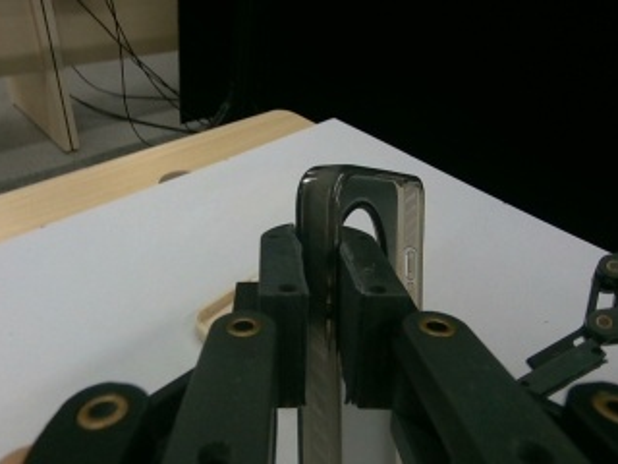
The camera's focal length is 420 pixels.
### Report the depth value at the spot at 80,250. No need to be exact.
Approximately 32 cm.

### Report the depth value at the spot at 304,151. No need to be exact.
Approximately 50 cm.

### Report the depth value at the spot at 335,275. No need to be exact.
Approximately 10 cm.

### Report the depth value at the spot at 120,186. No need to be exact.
Approximately 43 cm.

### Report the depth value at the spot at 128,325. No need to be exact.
Approximately 28 cm.

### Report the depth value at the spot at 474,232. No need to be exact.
Approximately 43 cm.

